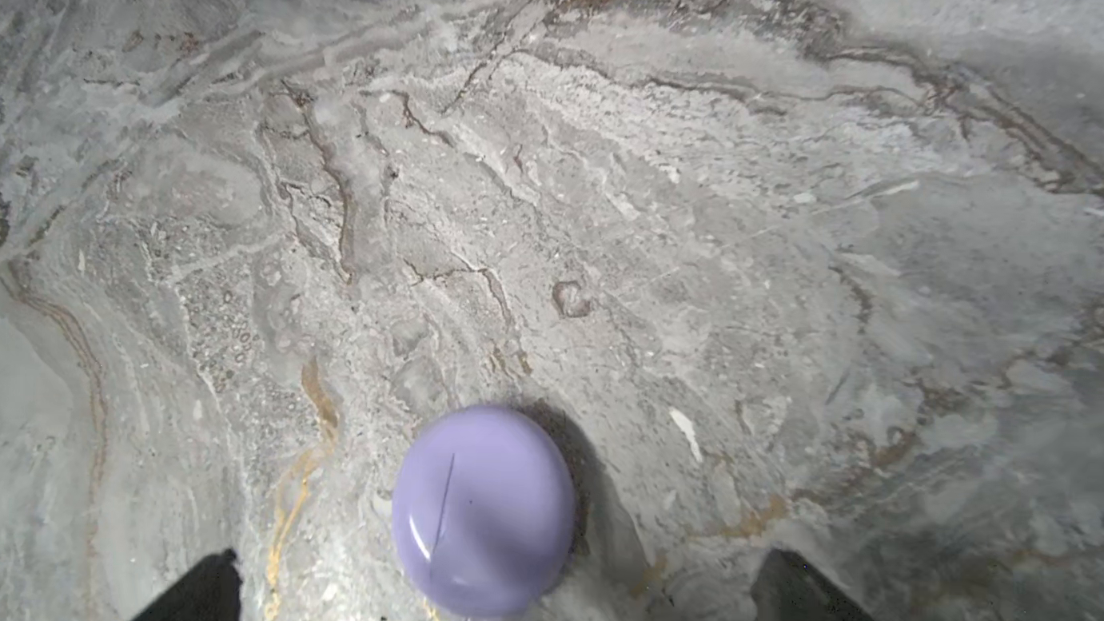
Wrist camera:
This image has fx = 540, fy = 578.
1. Grasp planning: width of the closed lavender case?
A: 0.8 cm B: 4.9 cm C: 1.4 cm D: 2.6 cm
B
2. I want to know how far the closed lavender case is from the camera.
A: 4.5 cm B: 13.6 cm C: 7.8 cm
B
